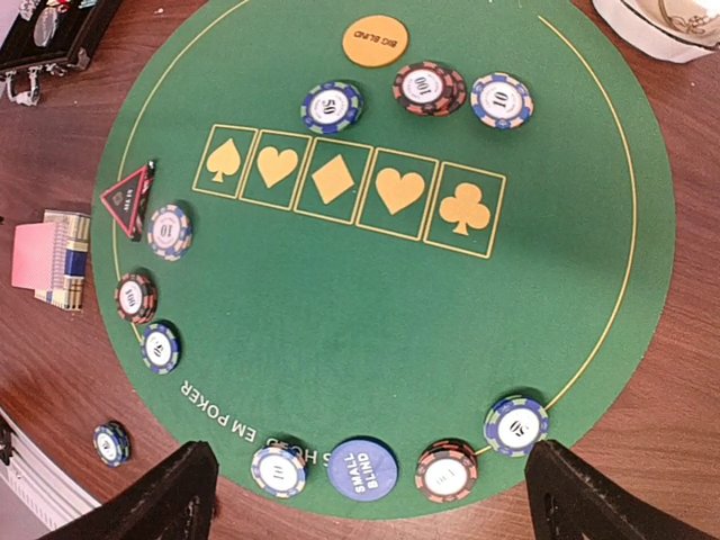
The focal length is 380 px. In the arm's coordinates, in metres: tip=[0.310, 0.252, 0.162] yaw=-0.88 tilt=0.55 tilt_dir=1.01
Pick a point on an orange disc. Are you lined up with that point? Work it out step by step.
Orange disc: pixel (376, 39)
Spot straight below the gripper: (415, 376)
Error right in the picture ~ -0.016 m
Error up in the picture ~ 0.241 m
Picture right, in the arm's axes = (cos(yaw), sin(yaw)) = (cos(-0.88), sin(-0.88)) = (0.637, -0.771)
Picture up, in the arm's axes = (-sin(yaw), cos(yaw)) = (0.771, 0.637)
Move = error right * picture right + error up * picture up = -0.016 * (0.637, -0.771) + 0.241 * (0.771, 0.637) = (0.176, 0.166) m
Target = tip + move = (0.310, 0.252) + (0.176, 0.166) = (0.486, 0.418) m
Length of the move = sqrt(0.176**2 + 0.166**2) = 0.242 m
Lined up (within 0.02 m)? 0.242 >= 0.02, so no
